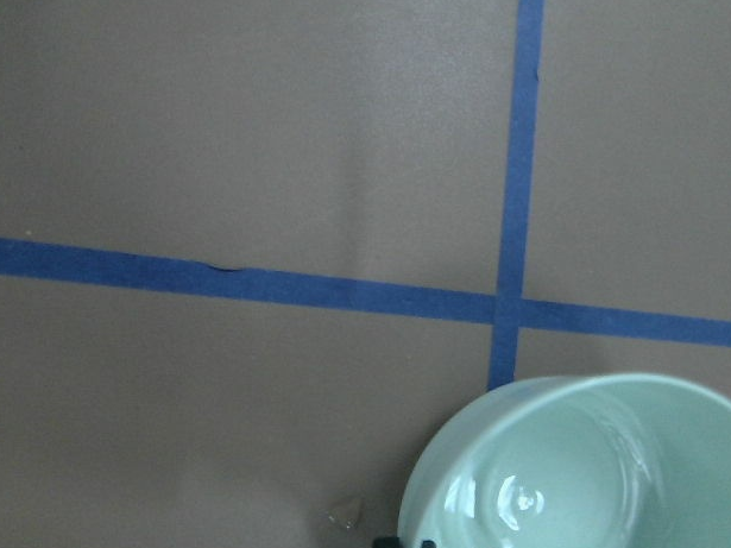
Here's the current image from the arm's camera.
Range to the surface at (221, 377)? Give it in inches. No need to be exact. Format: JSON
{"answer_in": 7}
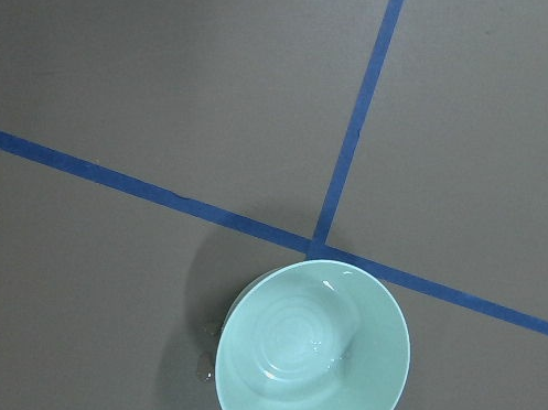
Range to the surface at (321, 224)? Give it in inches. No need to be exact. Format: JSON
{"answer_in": 13}
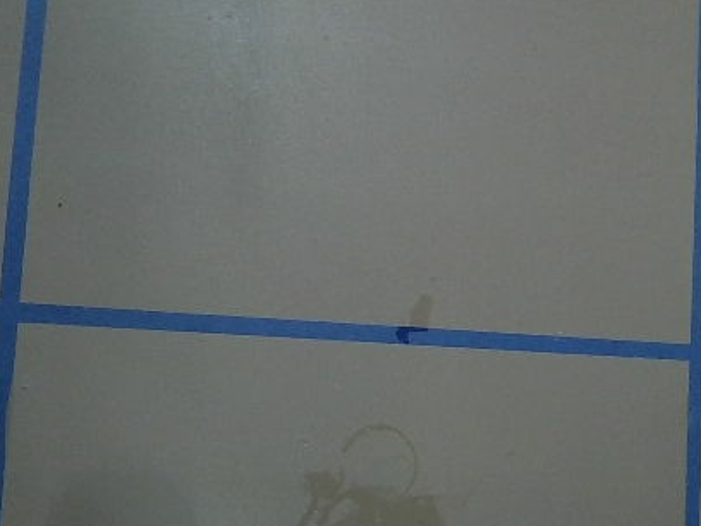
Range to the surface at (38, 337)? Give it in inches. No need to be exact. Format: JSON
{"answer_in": 16}
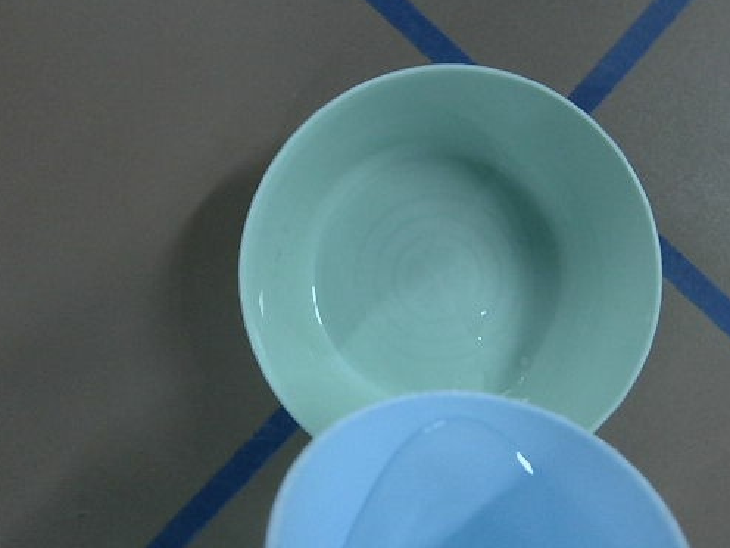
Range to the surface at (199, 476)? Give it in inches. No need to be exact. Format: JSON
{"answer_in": 9}
